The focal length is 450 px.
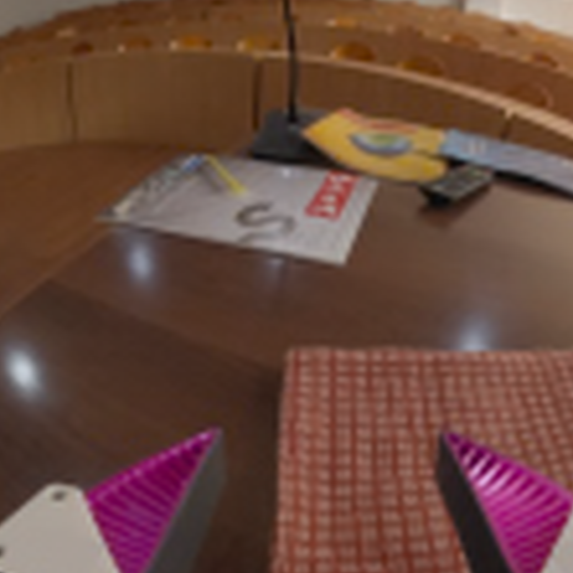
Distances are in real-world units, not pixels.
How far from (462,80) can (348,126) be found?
2.839 meters

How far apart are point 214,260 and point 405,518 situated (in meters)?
0.284

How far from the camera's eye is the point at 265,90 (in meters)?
2.722

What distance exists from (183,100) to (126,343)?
3.150 meters

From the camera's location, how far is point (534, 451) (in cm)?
22.1

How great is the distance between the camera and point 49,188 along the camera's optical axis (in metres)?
2.811

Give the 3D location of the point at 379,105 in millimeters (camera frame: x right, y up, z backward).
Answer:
(489, 980, -2279)

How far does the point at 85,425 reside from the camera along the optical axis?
0.842ft

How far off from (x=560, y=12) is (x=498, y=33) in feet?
9.548

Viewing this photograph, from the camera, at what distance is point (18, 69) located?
3.206m

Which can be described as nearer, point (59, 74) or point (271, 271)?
point (271, 271)

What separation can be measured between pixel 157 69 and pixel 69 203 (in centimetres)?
124.6

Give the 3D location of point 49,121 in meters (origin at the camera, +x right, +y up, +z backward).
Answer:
(-2.221, 1.463, -3.523)

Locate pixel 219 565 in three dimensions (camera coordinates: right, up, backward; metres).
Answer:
(-0.037, -0.137, -0.191)

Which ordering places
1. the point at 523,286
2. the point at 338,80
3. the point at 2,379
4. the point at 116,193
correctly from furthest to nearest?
the point at 116,193 > the point at 338,80 > the point at 523,286 > the point at 2,379

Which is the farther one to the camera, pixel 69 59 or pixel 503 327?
pixel 69 59

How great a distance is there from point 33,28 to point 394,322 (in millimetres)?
7352

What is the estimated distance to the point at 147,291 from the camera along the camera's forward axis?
1.222 feet

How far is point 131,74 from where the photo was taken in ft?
10.344

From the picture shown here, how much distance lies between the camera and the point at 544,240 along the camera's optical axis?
45.4cm

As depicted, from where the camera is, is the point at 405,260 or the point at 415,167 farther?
the point at 415,167

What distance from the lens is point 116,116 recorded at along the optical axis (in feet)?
11.158

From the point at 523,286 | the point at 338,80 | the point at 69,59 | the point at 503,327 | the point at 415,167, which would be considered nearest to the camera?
the point at 503,327
